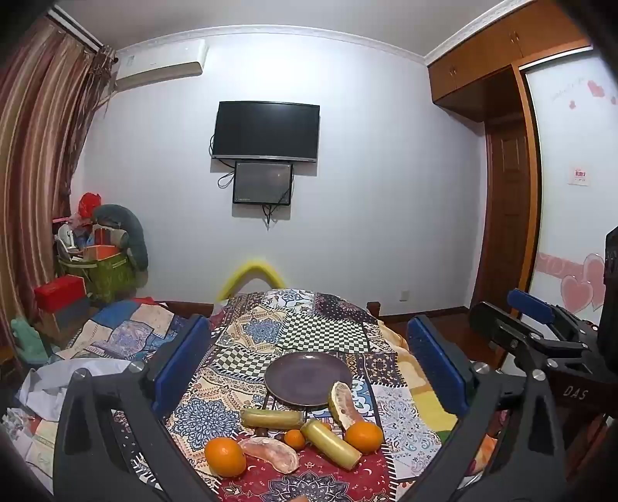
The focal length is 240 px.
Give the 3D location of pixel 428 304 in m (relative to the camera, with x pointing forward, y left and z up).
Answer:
(2.030, -1.131, -0.522)

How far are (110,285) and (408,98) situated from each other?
2.71 metres

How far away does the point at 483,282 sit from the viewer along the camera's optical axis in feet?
6.21

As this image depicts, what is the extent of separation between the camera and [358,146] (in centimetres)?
164.4

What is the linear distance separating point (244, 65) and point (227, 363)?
1.94 metres

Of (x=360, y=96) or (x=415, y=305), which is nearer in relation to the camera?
(x=360, y=96)

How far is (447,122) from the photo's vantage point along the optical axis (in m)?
1.72

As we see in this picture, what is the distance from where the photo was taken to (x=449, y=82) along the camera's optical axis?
134.9 centimetres

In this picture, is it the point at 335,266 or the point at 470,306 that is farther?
the point at 470,306

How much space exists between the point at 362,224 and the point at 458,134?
138.6 cm

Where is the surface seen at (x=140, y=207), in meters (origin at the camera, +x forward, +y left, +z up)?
(1.452, 1.282, 0.317)

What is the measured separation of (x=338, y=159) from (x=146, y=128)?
5.050 feet

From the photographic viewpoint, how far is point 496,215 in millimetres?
1727

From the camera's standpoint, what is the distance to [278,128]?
1465 millimetres

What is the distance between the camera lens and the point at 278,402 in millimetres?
400

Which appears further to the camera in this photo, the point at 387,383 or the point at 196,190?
the point at 196,190

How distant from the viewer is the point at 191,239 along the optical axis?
1.57 m
